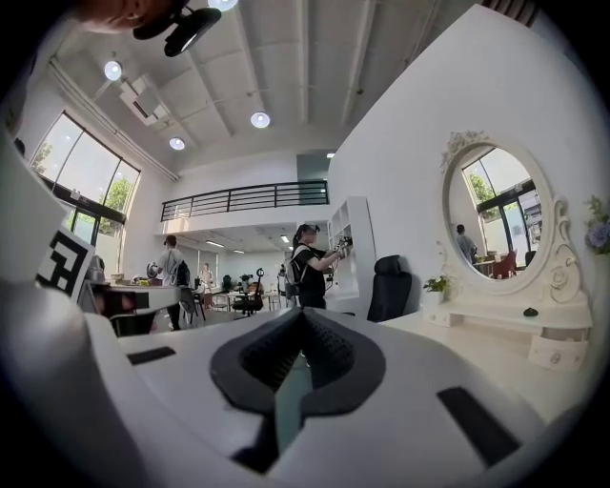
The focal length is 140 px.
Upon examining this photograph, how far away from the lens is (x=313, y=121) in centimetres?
410.4

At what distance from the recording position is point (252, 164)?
14.737 feet

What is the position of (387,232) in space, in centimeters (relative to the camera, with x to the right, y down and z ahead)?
(76.1, -7.1, 121.2)

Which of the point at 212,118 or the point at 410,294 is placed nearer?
the point at 410,294

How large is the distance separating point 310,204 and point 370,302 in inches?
123.67

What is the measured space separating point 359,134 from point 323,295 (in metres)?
2.052

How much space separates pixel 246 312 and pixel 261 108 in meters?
5.657

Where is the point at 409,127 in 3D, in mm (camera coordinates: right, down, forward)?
(719, -772, 702)

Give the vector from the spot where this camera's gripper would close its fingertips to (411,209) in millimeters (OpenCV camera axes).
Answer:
(748, -265, 747)

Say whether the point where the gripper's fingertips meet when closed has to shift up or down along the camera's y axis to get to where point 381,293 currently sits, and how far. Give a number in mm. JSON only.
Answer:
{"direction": "down", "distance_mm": 415}

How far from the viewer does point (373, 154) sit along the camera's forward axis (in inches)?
51.33

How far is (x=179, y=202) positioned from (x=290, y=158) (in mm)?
4410

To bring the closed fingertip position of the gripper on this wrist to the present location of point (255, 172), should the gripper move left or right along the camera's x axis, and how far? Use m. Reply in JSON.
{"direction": "left", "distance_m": 1.614}

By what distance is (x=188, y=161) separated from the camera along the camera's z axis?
4.526m

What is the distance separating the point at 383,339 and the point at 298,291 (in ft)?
4.930

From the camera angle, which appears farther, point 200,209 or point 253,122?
point 200,209

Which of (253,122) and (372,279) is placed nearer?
(372,279)

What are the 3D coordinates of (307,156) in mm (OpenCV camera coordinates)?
(105, -2944, 4684)

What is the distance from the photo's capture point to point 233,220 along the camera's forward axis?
402.5cm

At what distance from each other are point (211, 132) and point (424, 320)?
22.310 feet

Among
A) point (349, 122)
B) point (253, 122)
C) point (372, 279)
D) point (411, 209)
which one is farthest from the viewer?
point (349, 122)

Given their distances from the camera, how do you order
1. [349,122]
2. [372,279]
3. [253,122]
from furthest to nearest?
[349,122], [253,122], [372,279]

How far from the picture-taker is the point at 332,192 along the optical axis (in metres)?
3.373

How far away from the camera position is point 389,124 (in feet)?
3.027

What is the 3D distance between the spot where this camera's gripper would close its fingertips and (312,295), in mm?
1435

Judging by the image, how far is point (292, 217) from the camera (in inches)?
154.74

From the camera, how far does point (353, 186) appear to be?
2004 mm
